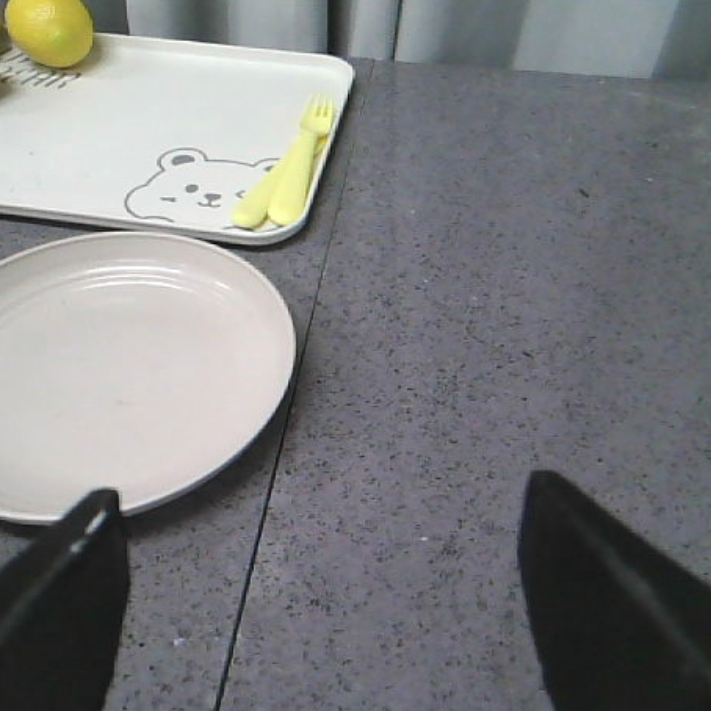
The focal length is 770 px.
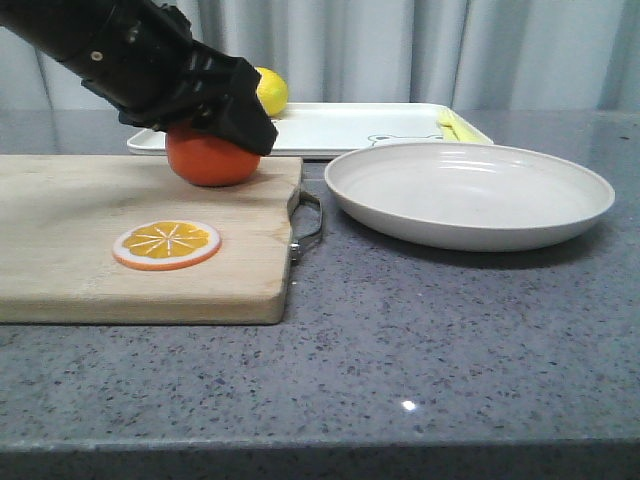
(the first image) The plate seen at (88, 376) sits 12.6 in from the gripper's fingertips.
